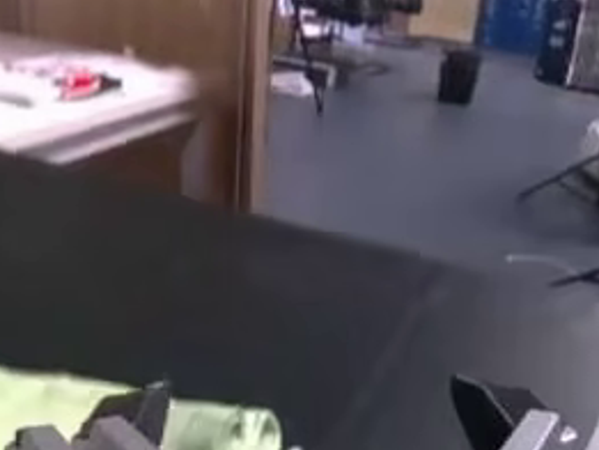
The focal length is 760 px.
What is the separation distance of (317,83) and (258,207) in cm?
407.1

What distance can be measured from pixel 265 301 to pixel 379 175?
10.051 feet

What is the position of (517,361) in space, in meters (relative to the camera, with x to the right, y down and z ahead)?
(0.133, 0.084, 0.468)

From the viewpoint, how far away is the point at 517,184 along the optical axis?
3.604 meters

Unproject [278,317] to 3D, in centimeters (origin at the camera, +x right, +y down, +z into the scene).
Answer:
(-1.4, 6.0, 49.3)

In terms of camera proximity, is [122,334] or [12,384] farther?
[122,334]

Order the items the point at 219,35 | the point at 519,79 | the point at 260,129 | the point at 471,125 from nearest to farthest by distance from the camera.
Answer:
1. the point at 260,129
2. the point at 219,35
3. the point at 471,125
4. the point at 519,79

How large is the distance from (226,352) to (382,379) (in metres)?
0.093

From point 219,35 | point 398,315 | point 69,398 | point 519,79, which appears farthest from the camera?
point 519,79

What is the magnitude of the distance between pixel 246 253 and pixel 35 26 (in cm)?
122.4

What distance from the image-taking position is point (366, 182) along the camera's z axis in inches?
134.17

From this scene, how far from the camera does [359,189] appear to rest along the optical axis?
3.328m

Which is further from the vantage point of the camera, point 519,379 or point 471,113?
point 471,113

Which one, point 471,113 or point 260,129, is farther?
point 471,113

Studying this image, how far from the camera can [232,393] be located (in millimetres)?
410

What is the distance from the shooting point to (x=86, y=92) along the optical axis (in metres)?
1.006

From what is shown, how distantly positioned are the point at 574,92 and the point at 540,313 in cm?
582.7

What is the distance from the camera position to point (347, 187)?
10.985 feet

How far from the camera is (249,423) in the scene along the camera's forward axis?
338 millimetres

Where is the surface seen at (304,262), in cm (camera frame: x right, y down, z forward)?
(0.3, 2.8, 57.1)

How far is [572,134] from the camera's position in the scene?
4.664m

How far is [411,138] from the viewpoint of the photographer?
4.223 m

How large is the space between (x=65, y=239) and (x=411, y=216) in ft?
8.461
